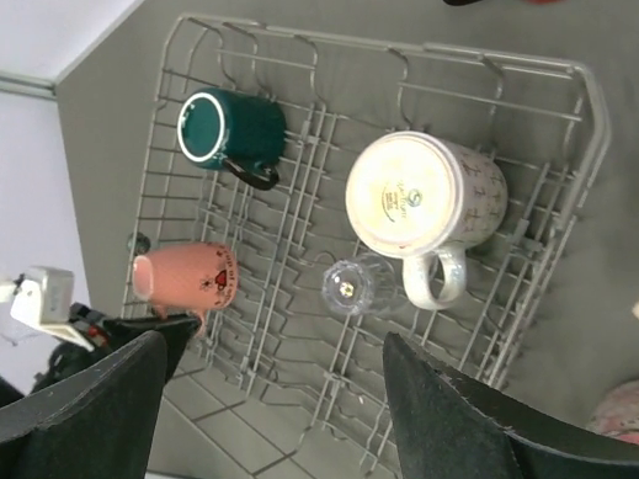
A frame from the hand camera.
hand lined up w/ the cream mug at (426, 197) to within 2 inches?
no
How far is the cream mug at (426, 197) from me, looking through this camera? I need it in inches. Number only.
12.5
How far should you strafe to line up with the teal mug at (229, 129)? I need it in inches. Number only. Count left as positive.
+2.0
Align with the salmon mug at (193, 276): left or right?
left
fingertips to the teal mug at (229, 129), forward component along the gripper's axis only? I need it in inches. Number only.
13.4
